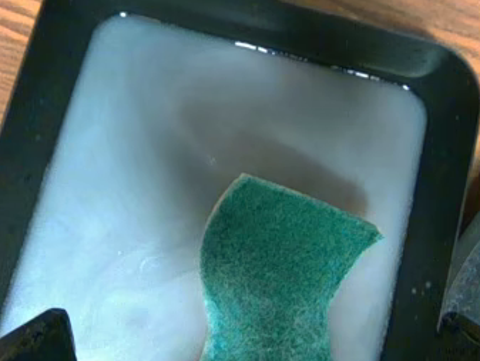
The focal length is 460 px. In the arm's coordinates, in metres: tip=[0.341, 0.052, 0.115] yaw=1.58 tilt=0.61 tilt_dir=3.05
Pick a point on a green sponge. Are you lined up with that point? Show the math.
Green sponge: at (284, 243)
Going straight down, the gripper lands at: (234, 290)
Gap right in the picture ≈ 0.020 m
Gap up in the picture ≈ 0.019 m
Picture right, in the arm's axes = (cos(yaw), sin(yaw)) = (cos(1.58), sin(1.58)) = (-0.009, 1.000)
Picture up, in the arm's axes = (-sin(yaw), cos(yaw)) = (-1.000, -0.009)
Move = gap right × picture right + gap up × picture up = 0.020 × (-0.009, 1.000) + 0.019 × (-1.000, -0.009) = (-0.019, 0.020) m
New position = tip + move = (0.341, 0.052) + (-0.019, 0.020) = (0.322, 0.072) m
Length of the move = √((-0.019)² + 0.020²) = 0.028 m
Lined up (within 0.02 m)? 0.028 ≥ 0.02, so no
